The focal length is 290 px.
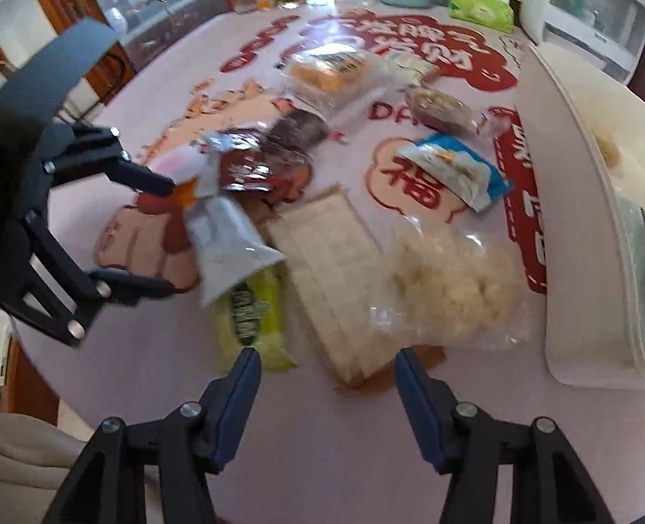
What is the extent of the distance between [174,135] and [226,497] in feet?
1.117

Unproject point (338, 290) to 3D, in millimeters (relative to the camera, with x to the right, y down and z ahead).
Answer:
(9, 16, 154)

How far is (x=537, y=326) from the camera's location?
0.464 ft

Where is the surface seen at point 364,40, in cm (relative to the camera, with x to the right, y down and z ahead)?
(5.8, -32.1, 31.9)

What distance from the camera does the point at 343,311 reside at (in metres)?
0.148

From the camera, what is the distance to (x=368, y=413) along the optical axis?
0.452 feet

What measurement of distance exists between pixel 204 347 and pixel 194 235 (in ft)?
0.233

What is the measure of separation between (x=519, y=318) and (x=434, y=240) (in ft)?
0.252

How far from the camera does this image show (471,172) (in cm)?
16.5

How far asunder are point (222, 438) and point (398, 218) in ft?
0.539

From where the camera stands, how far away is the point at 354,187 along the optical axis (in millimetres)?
201

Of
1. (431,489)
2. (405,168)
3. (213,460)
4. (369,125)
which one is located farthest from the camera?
(369,125)

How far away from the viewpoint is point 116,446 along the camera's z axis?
50mm

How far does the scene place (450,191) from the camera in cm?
19.0

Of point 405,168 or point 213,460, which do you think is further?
point 405,168

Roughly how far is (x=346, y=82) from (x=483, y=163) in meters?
0.130

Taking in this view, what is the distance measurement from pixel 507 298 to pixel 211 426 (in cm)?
14.9

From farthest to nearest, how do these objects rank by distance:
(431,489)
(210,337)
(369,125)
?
(369,125)
(210,337)
(431,489)

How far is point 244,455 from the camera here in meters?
0.135

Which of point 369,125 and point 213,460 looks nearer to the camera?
point 213,460

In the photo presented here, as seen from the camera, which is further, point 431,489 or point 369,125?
point 369,125

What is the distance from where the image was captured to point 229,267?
0.480 ft

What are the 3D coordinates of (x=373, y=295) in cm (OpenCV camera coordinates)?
(2.6, 1.7, 14.8)
